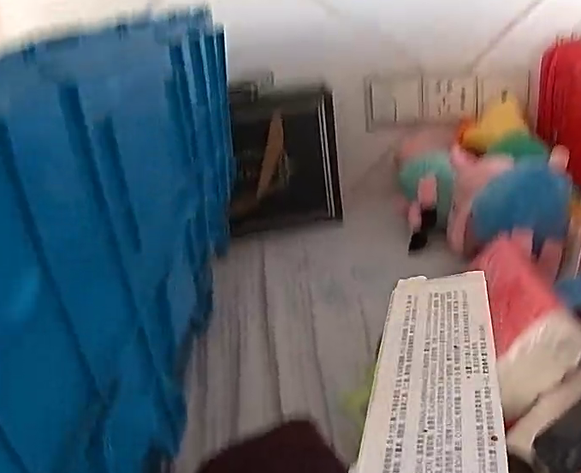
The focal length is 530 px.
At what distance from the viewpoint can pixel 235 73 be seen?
73.8 centimetres

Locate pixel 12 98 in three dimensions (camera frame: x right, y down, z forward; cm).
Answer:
(-10.4, -5.6, 17.1)

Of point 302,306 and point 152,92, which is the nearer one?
point 152,92

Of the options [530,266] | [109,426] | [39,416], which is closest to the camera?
[39,416]

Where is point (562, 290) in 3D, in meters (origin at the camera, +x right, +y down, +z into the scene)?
(0.221, 0.038, 0.390)

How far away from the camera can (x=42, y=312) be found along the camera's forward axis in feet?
0.57

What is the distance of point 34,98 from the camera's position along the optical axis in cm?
18.4

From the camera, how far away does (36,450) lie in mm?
155

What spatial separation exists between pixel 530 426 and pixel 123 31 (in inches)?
13.89

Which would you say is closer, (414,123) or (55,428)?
(55,428)

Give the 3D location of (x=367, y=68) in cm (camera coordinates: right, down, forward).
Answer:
(9.9, -24.6, 73.9)

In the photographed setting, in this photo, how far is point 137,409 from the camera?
0.23 m

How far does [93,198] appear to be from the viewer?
22.7 centimetres

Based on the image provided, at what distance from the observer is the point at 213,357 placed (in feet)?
1.57

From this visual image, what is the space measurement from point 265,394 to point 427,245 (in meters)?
0.29

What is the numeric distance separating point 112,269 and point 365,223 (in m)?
0.49

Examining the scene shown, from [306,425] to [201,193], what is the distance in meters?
0.19

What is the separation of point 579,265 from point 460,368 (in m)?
0.34

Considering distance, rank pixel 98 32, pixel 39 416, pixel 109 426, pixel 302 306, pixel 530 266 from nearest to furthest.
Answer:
pixel 39 416, pixel 109 426, pixel 98 32, pixel 530 266, pixel 302 306

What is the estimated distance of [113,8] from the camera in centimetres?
68.8

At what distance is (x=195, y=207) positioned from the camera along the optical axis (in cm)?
38.9

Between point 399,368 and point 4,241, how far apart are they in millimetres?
133

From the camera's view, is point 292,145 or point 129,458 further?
point 292,145
